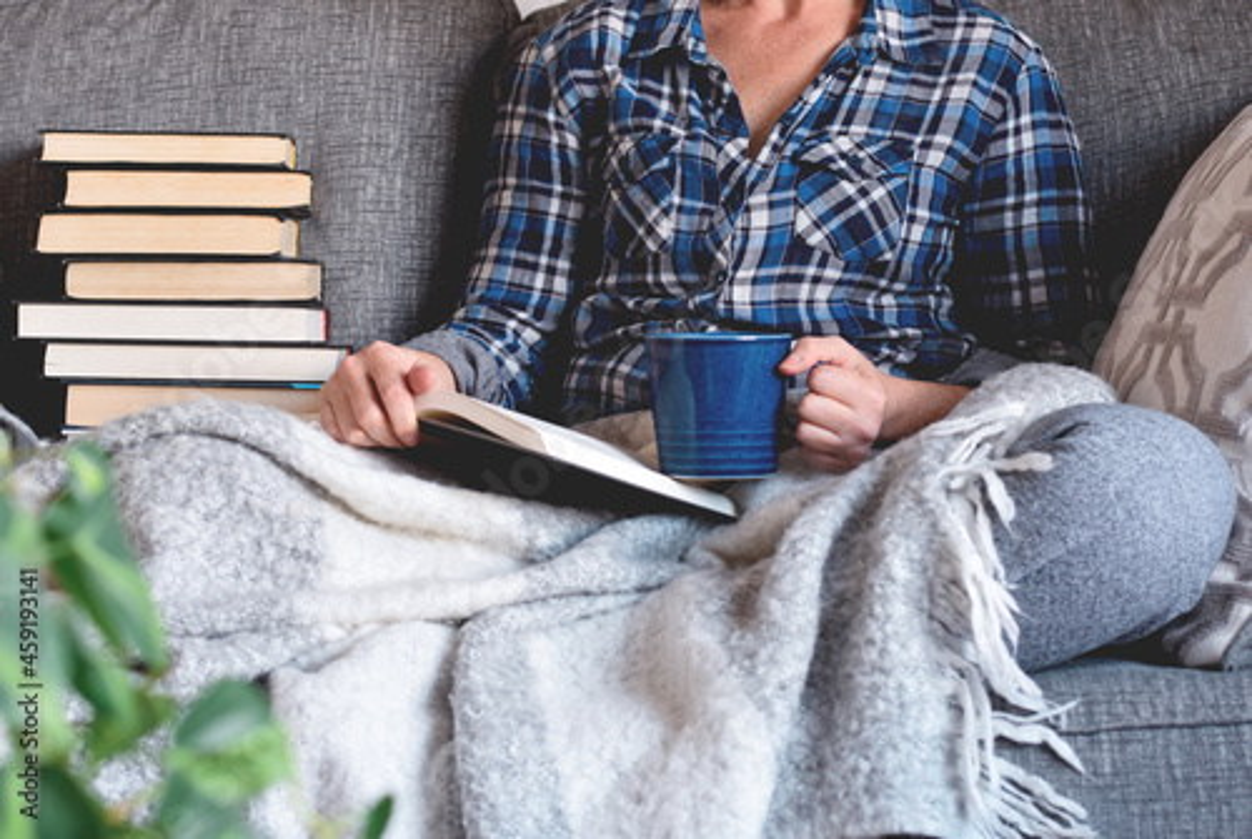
Is the stack of books at x=179, y=274 more in the foreground than the green plant leaf at x=101, y=559? Answer: No
What depth would a depth sensor at the camera report for the blue ceramic mug at x=717, y=401? Answer: About 1.22 m
does the camera sit more than 0.9 m from the open book at x=547, y=462 Answer: Yes
What is the direct line distance between the stack of books at x=179, y=274 and the green plant leaf at x=101, y=559? Answer: About 1.11 m
